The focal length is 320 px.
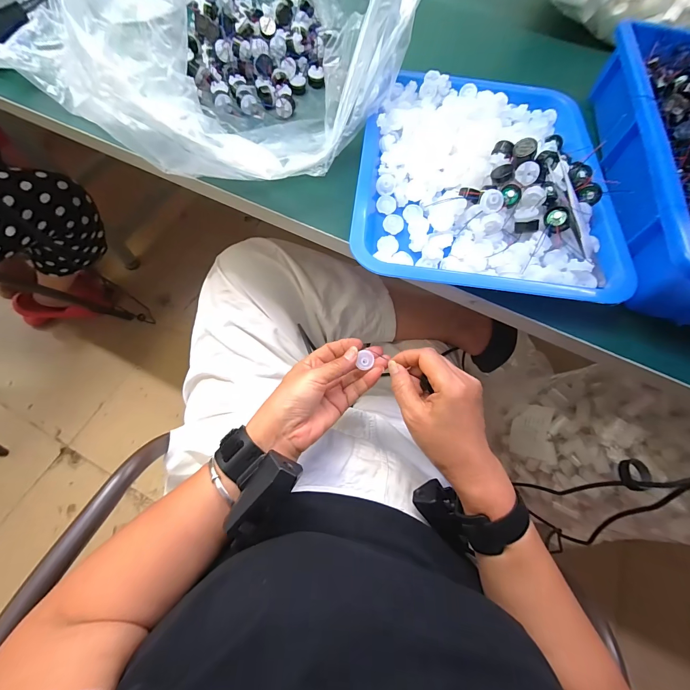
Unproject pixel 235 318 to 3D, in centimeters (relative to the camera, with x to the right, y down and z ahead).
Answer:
(-14.7, -3.5, 42.8)

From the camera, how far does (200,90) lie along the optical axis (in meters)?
0.413

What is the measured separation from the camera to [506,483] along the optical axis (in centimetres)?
28.3

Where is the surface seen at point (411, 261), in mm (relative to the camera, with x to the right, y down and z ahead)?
(64, -81, 308)

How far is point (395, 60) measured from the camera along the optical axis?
1.142ft

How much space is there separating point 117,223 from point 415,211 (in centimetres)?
123.8

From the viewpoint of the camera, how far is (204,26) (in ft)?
1.410

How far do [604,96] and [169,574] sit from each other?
717mm

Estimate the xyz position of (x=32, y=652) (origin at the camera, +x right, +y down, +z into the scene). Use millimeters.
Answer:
(-206, 202, 211)

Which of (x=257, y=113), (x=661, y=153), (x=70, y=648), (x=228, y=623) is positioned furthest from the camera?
(x=257, y=113)

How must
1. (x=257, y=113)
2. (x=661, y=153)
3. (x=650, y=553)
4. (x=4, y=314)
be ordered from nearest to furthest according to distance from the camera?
(x=661, y=153)
(x=257, y=113)
(x=650, y=553)
(x=4, y=314)

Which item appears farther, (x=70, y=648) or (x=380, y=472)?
(x=380, y=472)

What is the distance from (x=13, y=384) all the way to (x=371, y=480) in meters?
1.241

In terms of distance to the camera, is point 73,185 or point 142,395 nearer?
point 73,185

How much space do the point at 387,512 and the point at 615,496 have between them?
1.318 ft

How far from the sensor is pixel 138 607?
23.6 centimetres

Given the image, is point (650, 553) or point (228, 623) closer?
point (228, 623)

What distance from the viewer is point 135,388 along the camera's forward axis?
99.4cm

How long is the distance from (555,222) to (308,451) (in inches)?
13.51

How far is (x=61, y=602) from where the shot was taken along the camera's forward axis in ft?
0.773

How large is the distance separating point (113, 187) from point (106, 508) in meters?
1.220

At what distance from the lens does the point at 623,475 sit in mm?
336

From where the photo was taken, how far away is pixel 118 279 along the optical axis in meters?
1.118
